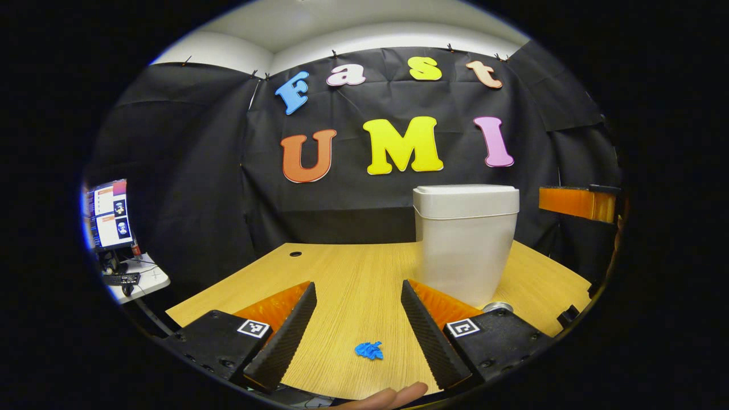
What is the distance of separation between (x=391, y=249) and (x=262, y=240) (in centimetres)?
64.0

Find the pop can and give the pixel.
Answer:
(497, 307)

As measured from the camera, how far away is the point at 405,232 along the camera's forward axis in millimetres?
779

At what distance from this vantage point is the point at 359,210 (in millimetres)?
780

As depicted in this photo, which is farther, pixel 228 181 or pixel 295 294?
pixel 228 181

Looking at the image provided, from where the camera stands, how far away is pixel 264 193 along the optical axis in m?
0.79

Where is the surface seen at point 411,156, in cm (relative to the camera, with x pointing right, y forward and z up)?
(21.0, 73.7, 26.8)

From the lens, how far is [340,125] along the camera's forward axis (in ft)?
2.51

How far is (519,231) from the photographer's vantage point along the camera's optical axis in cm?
66.0

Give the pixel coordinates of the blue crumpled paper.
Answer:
(369,350)

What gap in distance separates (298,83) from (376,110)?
494mm

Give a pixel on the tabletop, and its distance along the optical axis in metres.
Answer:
[353, 273], 0.511 metres

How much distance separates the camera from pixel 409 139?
727mm

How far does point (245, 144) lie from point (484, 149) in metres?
1.18

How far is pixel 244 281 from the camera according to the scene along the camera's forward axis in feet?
1.43

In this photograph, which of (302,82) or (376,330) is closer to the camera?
(376,330)

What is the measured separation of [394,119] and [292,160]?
1.709 feet

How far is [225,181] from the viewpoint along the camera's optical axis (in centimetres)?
68.1

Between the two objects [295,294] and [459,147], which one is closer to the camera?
[295,294]

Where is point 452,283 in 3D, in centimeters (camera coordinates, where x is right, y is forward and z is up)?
(16.4, 28.0, -15.2)
